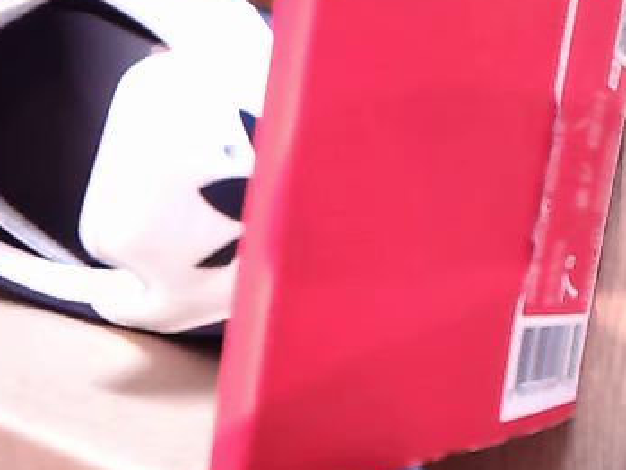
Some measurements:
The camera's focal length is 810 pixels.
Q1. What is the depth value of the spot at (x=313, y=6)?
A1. 9.2 centimeters

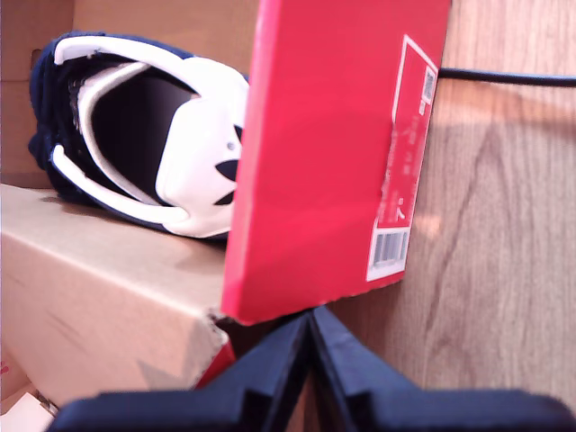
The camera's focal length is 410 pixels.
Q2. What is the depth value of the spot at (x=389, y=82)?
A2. 13.3 centimeters

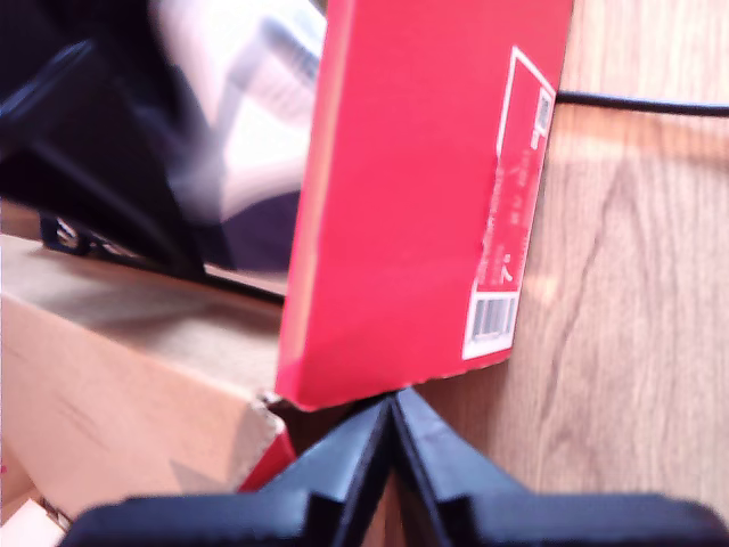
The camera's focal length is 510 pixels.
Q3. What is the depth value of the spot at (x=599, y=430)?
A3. 17.0 centimeters

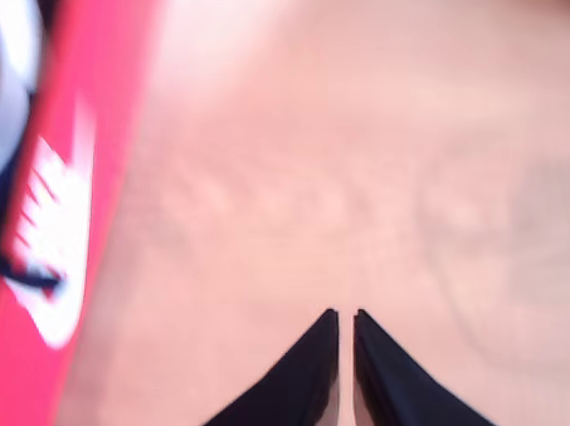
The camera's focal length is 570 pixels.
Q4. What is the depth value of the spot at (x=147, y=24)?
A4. 31.9 centimeters

